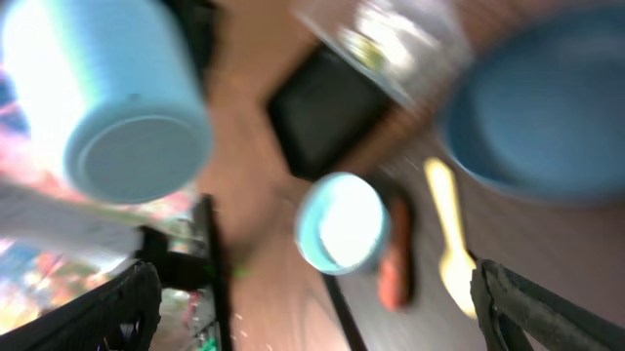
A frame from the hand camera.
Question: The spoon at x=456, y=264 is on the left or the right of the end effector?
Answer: Going by the photo, right.

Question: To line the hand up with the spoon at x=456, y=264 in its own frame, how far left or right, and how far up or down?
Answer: Move 6 inches to the right and 6 inches down.

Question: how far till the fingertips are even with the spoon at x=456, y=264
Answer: Approximately 7 inches.

